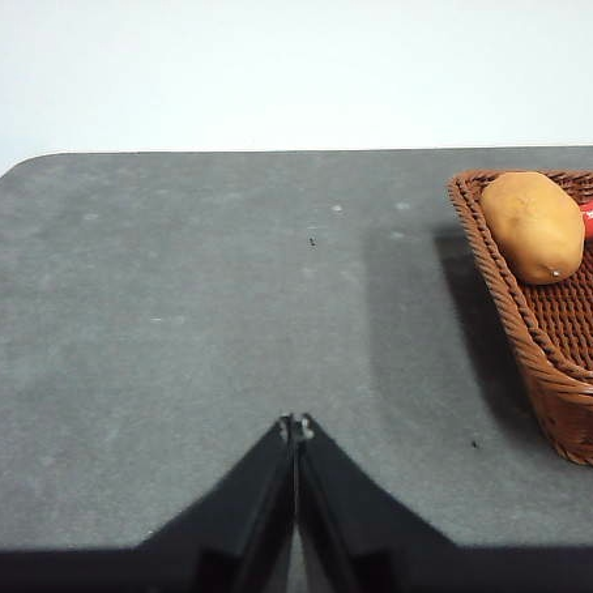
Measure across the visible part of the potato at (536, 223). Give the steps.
Physical size: about 8.3 cm
Edge pixels: (512, 172), (563, 279)
Size in the image = sqrt((563 - 512)^2 + (279 - 172)^2) = 119 px
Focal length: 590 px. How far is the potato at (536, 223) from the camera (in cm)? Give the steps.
Distance = focal length * physical size / size in the image = 590 * 8.3 / 119 = 41.2 cm
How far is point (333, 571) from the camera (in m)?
0.084
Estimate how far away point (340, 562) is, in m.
0.079
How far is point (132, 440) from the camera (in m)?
0.301
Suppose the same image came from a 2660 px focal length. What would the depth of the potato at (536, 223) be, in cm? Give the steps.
Distance = focal length * physical size / size in the image = 2660 * 8.3 / 119 = 185.5 cm
